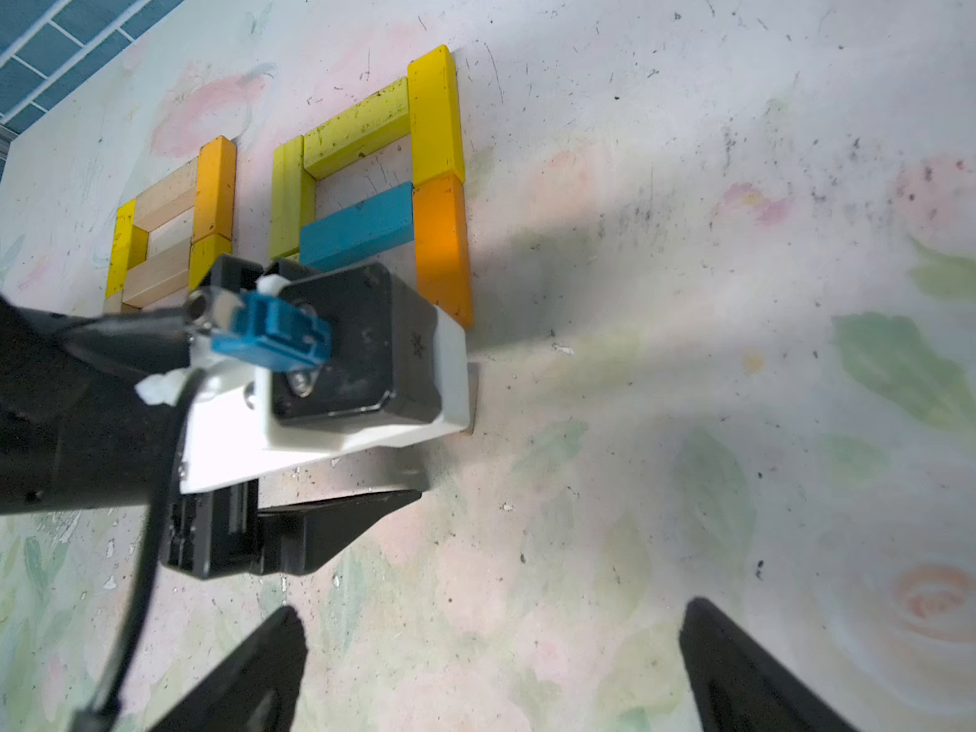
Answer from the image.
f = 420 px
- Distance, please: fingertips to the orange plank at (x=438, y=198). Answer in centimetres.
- About 21.5cm.
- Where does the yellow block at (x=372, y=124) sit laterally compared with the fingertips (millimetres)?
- Left by 77mm.
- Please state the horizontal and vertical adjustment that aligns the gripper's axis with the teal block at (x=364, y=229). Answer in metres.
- Left by 0.077m; up by 0.051m.
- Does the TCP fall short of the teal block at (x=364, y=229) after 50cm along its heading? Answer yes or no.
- No.
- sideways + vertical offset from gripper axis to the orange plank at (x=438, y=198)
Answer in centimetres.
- Left by 2.8cm; up by 6.9cm.
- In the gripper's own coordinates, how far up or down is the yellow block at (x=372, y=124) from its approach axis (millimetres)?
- Up by 108mm.
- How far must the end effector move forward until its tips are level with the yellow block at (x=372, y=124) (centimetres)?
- About 26.1cm.
